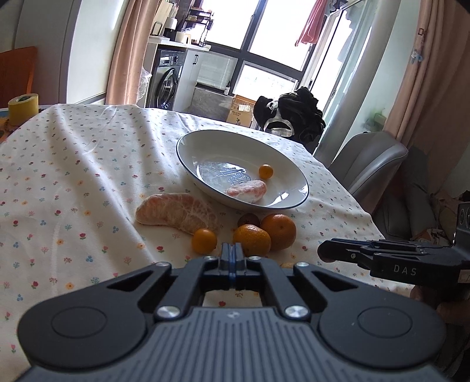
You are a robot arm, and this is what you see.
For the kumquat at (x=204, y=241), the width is 0.025 m.
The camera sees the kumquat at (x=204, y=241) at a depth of 0.204 m.
